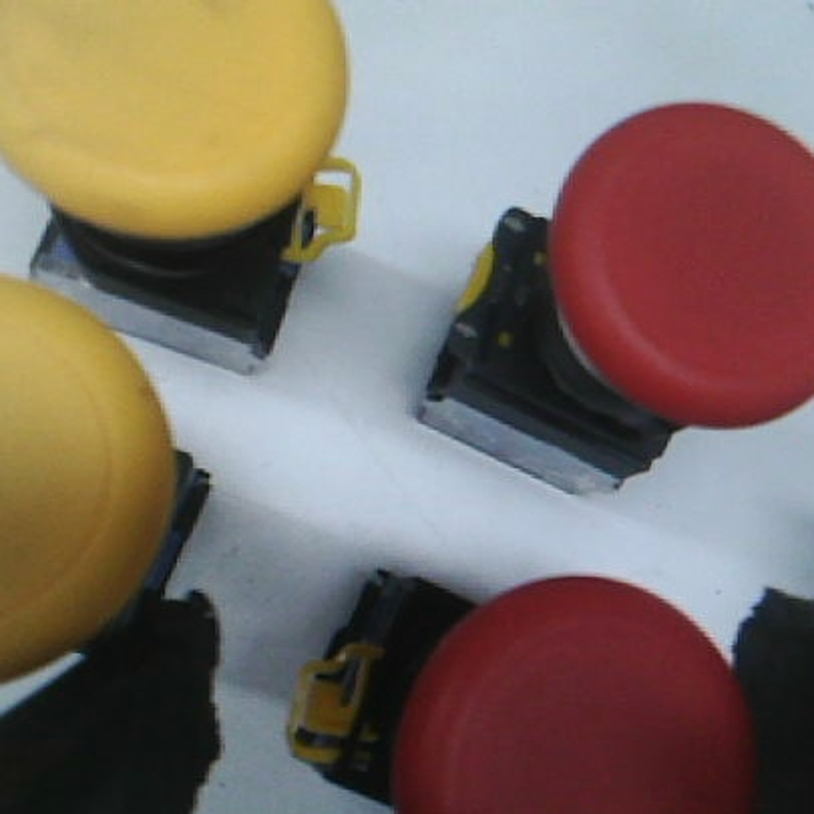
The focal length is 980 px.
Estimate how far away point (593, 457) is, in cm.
15.5
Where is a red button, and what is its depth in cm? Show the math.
Position in the image: (573, 766)
Endpoints: (394, 770), (752, 770)
Span in pixels = 752 − 394 = 358 px
Real span ≈ 3.7 cm
Distance from the camera = focal length × real span / span in pixels = 980 × 3.7 / 358 = 10.1 cm
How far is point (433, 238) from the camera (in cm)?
18.4
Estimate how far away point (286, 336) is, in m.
0.174
